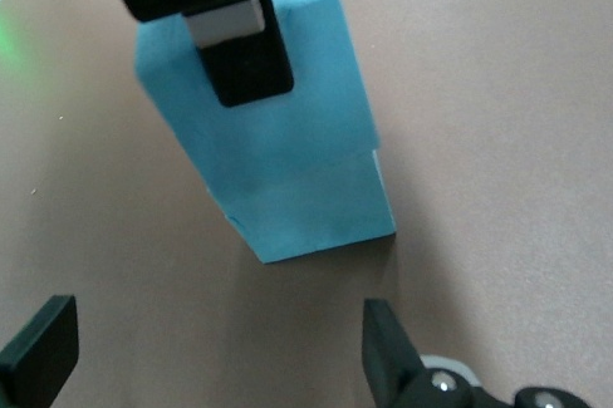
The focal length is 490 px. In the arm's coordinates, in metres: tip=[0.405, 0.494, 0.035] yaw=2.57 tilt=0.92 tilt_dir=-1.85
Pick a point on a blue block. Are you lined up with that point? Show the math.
Blue block: pixel (288, 165)
Where the gripper would land if lowered straight down: (270, 352)
Gap right in the image ≈ 0.031 m
Gap up in the image ≈ 0.041 m
Image right, in the arm's axes = (cos(yaw), sin(yaw)) = (cos(2.57), sin(2.57)) = (-0.841, 0.541)
Image up, in the arm's axes = (-sin(yaw), cos(yaw)) = (-0.541, -0.841)
Move = gap right * image right + gap up * image up = 0.031 * (-0.841, 0.541) + 0.041 * (-0.541, -0.841) = (-0.048, -0.018) m
Goal = tip + move = (0.405, 0.494) + (-0.048, -0.018) = (0.357, 0.476) m
Distance to move = sqrt((-0.048)^2 + (-0.018)^2) = 0.051 m
Lined up (within 0.02 m)? 0.051 >= 0.02, so no
